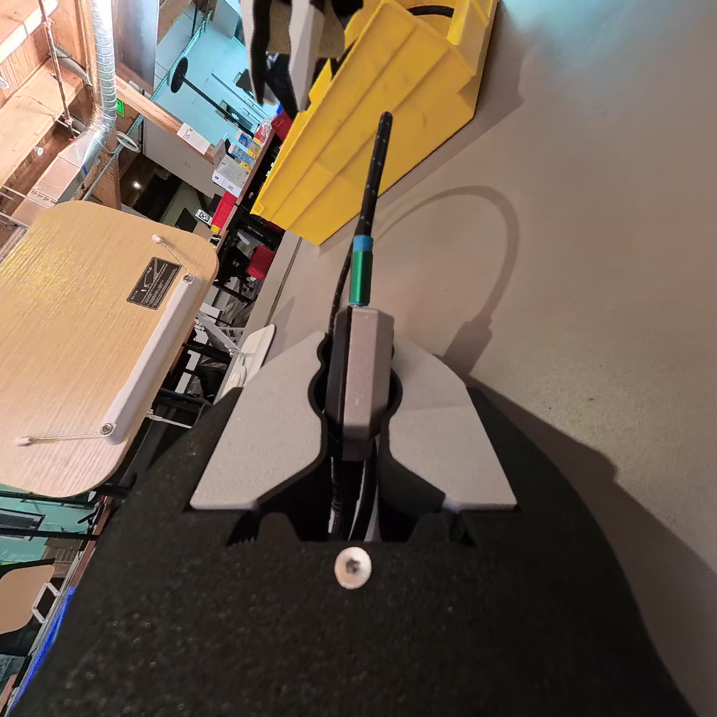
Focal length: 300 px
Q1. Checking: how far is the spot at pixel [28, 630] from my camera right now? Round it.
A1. 1.84 meters

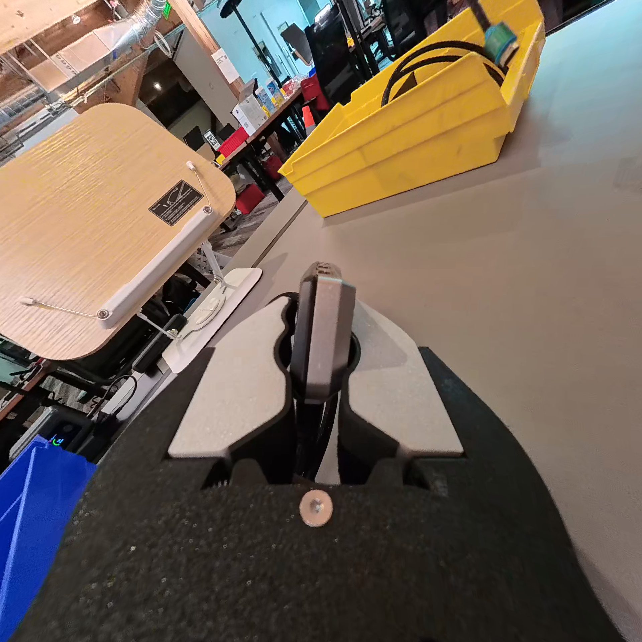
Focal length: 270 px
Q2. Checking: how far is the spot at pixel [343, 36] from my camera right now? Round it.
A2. 2.31 meters

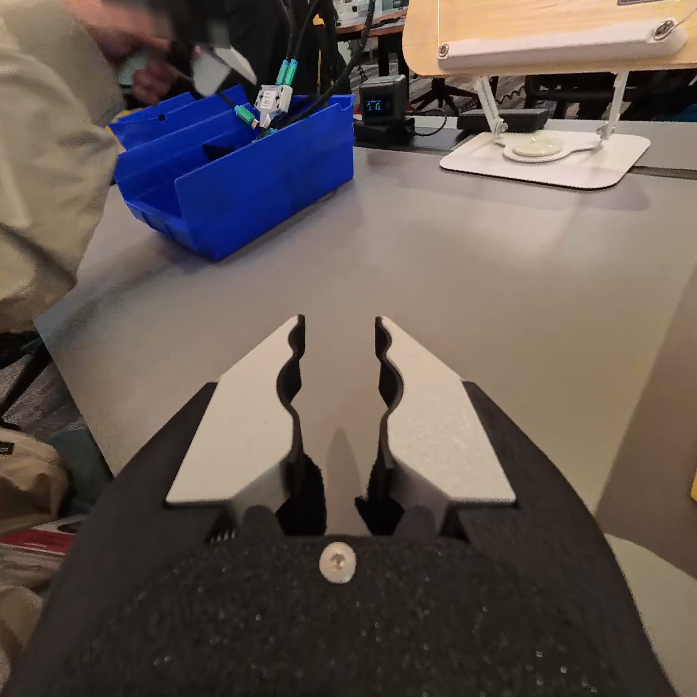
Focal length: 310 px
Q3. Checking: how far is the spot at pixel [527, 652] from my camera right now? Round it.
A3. 0.04 meters

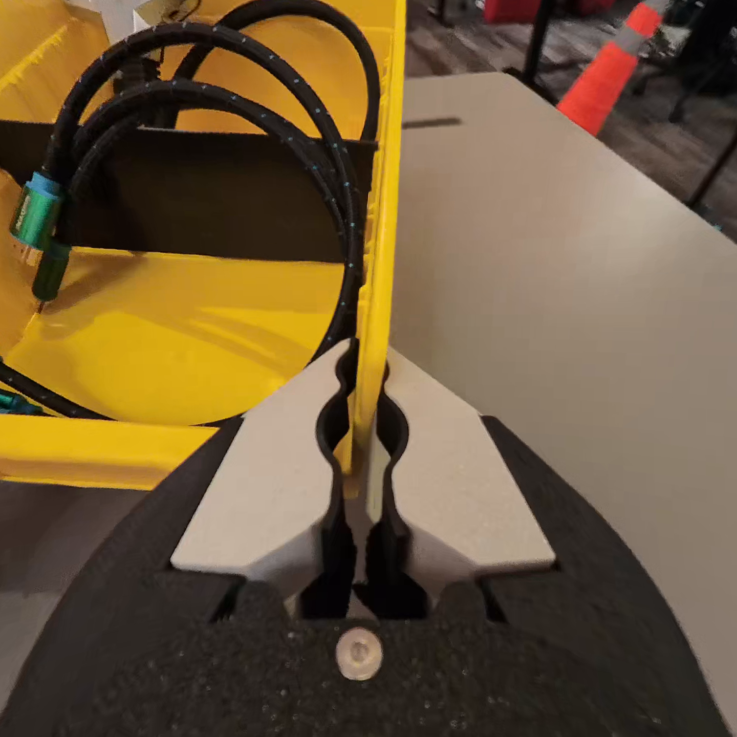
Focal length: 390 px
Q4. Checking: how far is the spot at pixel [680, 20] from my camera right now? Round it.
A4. 3.35 meters

